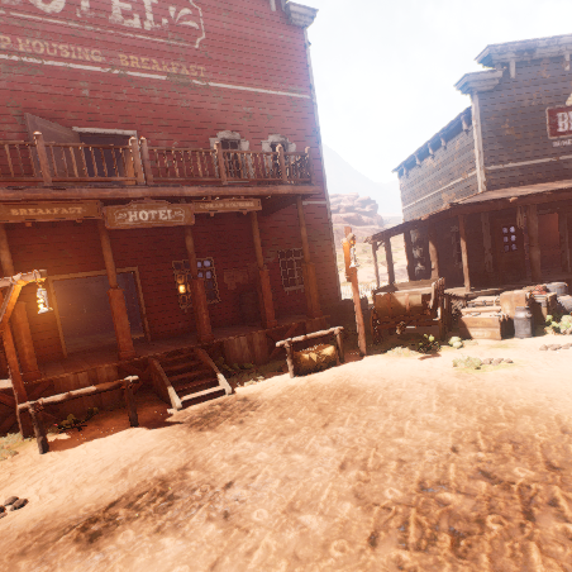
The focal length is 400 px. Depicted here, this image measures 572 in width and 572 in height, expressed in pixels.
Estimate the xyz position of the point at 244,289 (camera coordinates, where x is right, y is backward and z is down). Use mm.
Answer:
(-1465, -14284, 175)

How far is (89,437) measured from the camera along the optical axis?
282 inches

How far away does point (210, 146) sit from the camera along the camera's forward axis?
45.6ft

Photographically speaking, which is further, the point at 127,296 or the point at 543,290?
the point at 127,296

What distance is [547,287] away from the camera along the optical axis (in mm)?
12414

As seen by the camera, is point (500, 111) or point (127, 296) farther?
point (127, 296)

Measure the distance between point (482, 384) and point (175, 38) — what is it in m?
13.5

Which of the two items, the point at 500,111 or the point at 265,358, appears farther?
the point at 500,111

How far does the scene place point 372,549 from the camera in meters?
3.27

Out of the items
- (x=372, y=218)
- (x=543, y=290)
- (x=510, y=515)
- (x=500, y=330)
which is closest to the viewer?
(x=510, y=515)

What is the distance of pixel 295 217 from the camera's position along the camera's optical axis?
51.4 feet

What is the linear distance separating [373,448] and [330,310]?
11.4 meters

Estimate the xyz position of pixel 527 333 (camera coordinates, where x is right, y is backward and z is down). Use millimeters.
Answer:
(5946, -10040, 1219)

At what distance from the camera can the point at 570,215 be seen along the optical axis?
14914mm

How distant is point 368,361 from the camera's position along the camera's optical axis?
32.7 feet

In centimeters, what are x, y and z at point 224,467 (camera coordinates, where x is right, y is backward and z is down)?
(-82, -519, 244)

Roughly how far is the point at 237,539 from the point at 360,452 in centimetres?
204

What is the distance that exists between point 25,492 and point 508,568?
18.9ft

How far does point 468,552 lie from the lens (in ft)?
10.2

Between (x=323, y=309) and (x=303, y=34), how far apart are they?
1052cm

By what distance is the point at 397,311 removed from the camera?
34.2 ft

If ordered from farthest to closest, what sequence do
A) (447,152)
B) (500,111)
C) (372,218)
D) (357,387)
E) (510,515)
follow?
(372,218) > (447,152) > (500,111) > (357,387) > (510,515)

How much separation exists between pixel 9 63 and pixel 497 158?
1516cm
